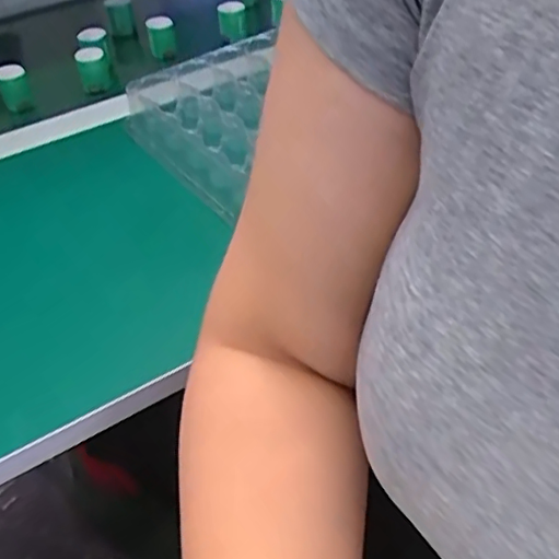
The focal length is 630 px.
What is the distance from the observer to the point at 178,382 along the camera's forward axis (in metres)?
0.398

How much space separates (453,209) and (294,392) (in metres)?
0.121

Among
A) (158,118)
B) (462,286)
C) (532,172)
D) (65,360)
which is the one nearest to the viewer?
(532,172)

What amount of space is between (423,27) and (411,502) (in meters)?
0.174

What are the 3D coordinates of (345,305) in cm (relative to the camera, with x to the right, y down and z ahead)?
(2.9, 1.2, 28.1)

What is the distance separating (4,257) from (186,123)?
210mm

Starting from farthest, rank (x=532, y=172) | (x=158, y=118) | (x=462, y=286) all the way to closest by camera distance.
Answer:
(x=158, y=118)
(x=462, y=286)
(x=532, y=172)

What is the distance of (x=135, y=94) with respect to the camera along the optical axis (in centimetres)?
56.7

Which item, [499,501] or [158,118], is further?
[158,118]

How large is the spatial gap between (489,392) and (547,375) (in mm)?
20

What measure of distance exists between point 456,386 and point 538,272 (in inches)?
1.85

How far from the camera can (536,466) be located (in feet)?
0.648

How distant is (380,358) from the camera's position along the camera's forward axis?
0.789 feet

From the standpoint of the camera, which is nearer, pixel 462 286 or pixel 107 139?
pixel 462 286

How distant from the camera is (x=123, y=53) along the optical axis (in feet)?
2.481

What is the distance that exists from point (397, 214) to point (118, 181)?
0.445 metres

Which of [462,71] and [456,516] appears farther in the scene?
[456,516]

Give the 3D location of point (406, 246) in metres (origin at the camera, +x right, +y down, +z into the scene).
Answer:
(0.047, -0.012, 0.234)

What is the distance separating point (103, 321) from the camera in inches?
28.03

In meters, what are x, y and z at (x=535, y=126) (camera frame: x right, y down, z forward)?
(0.074, -0.044, 0.184)

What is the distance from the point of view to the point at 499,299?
198 millimetres

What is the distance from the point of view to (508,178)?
19.2cm

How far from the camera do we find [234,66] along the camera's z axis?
2.006 feet
